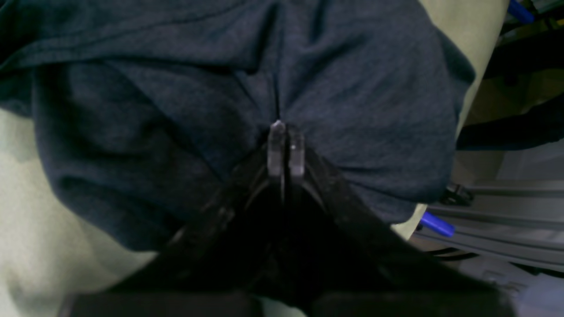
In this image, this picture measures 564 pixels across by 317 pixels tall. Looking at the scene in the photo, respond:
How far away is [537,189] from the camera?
20.5 centimetres

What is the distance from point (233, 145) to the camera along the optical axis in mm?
98

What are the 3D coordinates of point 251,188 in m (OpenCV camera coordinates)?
(-0.012, 0.009, 0.078)

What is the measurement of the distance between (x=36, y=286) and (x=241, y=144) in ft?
0.288

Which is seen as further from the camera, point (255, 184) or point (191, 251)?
point (255, 184)

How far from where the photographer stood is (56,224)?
0.278ft

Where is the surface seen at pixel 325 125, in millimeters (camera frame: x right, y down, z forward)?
(17, -16, 107)

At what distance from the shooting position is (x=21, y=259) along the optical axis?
81 mm

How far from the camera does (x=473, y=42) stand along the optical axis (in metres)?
0.155

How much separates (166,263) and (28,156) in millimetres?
73

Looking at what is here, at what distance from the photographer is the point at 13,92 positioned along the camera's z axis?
79 millimetres

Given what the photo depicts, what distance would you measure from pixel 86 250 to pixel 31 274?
18 millimetres

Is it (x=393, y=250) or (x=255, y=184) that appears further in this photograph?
(x=255, y=184)

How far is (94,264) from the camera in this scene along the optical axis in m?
0.088

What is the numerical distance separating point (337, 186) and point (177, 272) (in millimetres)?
51

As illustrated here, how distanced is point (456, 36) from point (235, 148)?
0.156 meters

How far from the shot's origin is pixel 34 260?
0.270 ft

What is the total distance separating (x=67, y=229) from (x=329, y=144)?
106 mm

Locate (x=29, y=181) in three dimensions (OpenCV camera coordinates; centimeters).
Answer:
(-9.0, 0.7, 8.3)

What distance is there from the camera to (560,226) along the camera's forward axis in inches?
7.12
